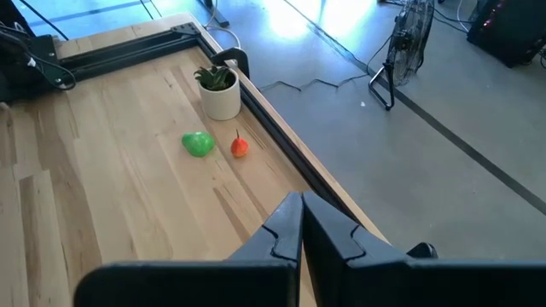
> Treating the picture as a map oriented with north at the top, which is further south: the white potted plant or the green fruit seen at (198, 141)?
the green fruit
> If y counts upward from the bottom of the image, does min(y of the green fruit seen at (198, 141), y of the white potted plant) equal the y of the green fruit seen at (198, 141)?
yes
